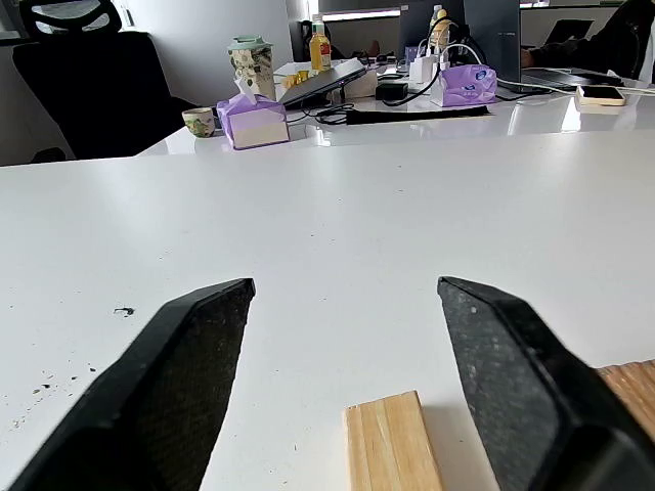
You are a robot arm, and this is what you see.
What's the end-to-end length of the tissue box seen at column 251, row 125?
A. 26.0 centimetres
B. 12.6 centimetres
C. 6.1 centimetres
B. 12.6 centimetres

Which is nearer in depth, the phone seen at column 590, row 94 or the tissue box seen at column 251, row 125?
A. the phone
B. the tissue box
B. the tissue box

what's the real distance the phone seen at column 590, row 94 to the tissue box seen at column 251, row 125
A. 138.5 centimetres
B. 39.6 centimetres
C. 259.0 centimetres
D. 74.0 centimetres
D. 74.0 centimetres

